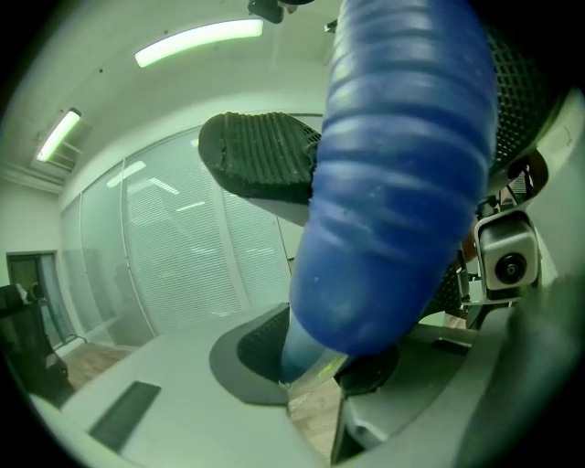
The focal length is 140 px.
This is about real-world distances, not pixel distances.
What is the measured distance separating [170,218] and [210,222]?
0.464 metres

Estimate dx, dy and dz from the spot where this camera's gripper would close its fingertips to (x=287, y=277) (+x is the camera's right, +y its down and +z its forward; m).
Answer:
(-0.107, 0.365, 1.212)

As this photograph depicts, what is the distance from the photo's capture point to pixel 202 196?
1172 millimetres

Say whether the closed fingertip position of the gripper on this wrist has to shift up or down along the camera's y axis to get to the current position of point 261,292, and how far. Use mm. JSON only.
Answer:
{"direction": "down", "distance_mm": 513}

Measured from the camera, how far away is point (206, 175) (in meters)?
1.179

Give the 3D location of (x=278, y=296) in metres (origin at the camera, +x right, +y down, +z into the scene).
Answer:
(-0.191, 0.614, 1.298)

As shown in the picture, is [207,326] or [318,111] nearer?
[207,326]

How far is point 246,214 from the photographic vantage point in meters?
1.254

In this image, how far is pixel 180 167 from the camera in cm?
111.7

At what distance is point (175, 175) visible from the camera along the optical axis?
3.623 feet

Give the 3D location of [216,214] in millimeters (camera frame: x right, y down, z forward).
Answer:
(-773, -197, 1194)

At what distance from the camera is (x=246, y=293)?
4.044 feet

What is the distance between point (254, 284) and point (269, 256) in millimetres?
313

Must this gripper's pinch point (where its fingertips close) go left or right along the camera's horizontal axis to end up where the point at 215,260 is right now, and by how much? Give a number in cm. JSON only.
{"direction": "left", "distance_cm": 79.5}

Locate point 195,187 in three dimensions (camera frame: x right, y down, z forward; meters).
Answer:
(-1.023, -0.473, 1.156)

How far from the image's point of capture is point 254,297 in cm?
125.1

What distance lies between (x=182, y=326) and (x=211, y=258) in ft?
3.042

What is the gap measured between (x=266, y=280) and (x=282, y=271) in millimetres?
178

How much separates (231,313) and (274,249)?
0.811 metres

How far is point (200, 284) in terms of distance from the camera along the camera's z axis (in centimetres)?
116.2

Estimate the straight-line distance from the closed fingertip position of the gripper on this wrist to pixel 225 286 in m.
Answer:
1.388

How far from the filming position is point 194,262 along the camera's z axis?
1.153 meters

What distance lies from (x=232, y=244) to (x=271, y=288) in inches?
22.05

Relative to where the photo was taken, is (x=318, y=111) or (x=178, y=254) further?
(x=318, y=111)
